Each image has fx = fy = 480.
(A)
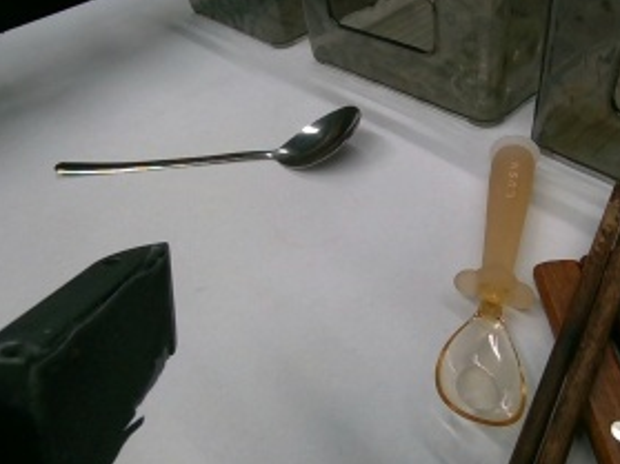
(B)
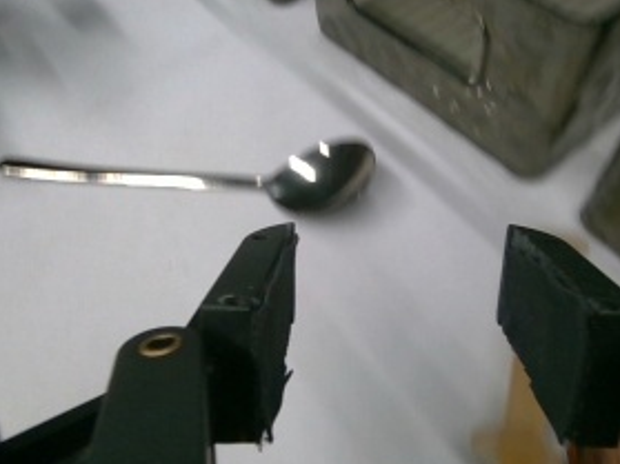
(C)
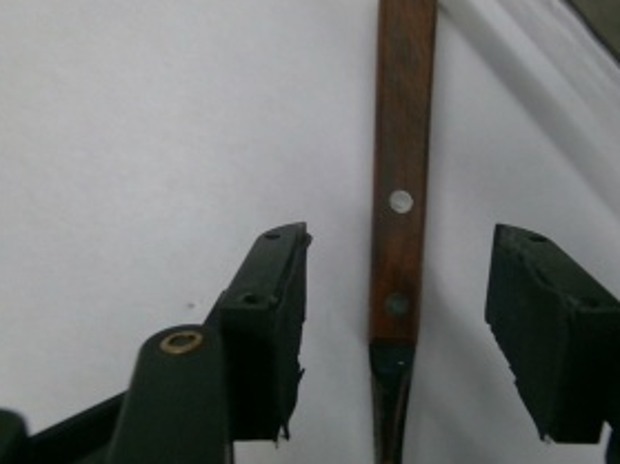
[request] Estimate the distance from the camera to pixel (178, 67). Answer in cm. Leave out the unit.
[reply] 13.9
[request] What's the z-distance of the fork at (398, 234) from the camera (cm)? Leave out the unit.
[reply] 12.7
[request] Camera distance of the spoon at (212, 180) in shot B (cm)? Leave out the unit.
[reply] 22.1
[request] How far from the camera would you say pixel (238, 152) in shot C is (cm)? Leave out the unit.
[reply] 13.7
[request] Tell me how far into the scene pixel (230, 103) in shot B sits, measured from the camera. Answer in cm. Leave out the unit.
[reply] 24.7
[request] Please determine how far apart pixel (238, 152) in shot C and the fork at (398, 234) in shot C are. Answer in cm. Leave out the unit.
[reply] 5.0
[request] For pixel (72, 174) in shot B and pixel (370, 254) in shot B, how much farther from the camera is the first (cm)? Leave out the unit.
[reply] 4.9
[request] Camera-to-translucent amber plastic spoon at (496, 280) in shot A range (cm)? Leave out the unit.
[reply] 16.3
